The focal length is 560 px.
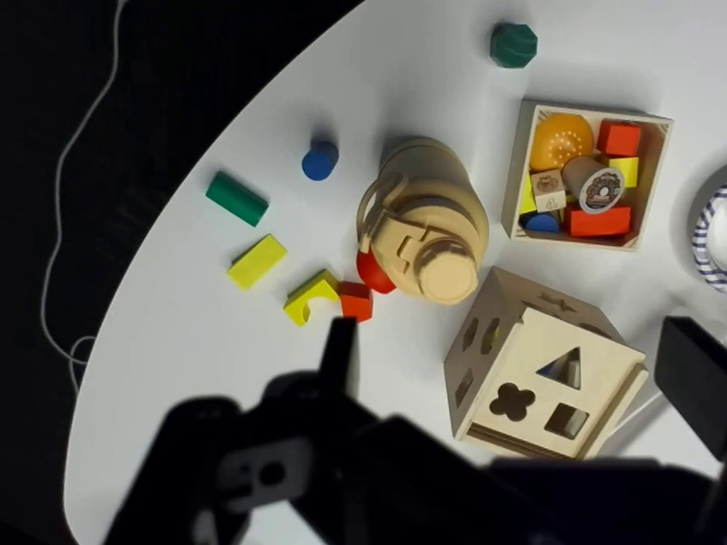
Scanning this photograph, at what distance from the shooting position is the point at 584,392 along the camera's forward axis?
52.6 centimetres

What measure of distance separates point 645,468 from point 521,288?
50.5 centimetres

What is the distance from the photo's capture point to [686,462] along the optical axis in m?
0.679

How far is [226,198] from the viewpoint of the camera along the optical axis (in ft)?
1.916

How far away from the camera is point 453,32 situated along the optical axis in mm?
537

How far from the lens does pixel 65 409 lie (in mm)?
1708

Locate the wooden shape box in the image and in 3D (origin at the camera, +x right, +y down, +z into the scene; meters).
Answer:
[556,379], at (0.189, 0.105, 0.532)

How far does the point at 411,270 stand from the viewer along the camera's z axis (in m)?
0.373

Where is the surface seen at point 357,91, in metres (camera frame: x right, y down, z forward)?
(-0.005, -0.183, 0.564)

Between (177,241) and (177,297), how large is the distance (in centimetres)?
7.0

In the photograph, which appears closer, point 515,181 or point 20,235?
point 515,181

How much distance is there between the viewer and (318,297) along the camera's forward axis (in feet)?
2.120

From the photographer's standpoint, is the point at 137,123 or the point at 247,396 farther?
the point at 137,123

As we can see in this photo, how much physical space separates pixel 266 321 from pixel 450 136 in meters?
0.301

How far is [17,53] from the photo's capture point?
4.302 ft

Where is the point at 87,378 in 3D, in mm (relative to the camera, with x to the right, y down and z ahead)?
(-340, 132, 714)

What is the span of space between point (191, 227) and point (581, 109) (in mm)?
422

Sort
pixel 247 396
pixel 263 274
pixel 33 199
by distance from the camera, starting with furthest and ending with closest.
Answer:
pixel 33 199
pixel 247 396
pixel 263 274
